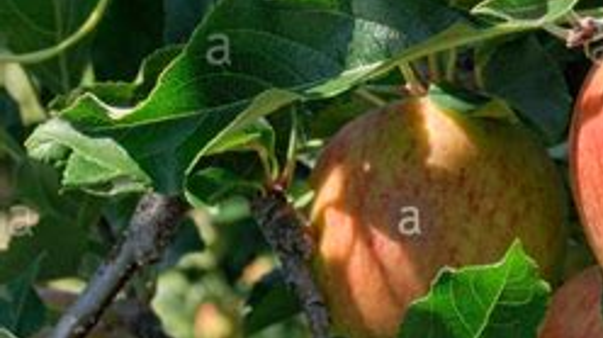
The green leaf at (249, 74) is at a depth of 78.6 centimetres.
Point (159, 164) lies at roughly 78.2 centimetres from the camera.
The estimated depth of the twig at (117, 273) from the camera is 85.6 centimetres.
